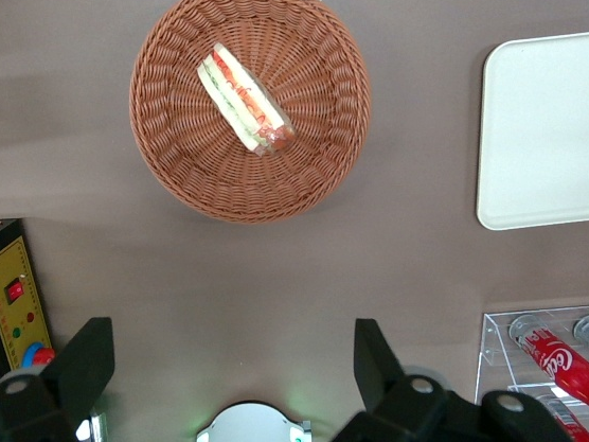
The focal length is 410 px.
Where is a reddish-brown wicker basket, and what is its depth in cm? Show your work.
Position in the image: (291, 41)
Edges: (130, 100), (370, 100)
Span in pixels = 370 - 130 = 240 px
Actual span ≈ 28.9 cm
Distance = focal length * actual span / span in pixels = 410 * 28.9 / 240 = 49.4 cm
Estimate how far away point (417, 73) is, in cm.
54.4
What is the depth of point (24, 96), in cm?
54.2
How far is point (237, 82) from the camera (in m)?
0.464
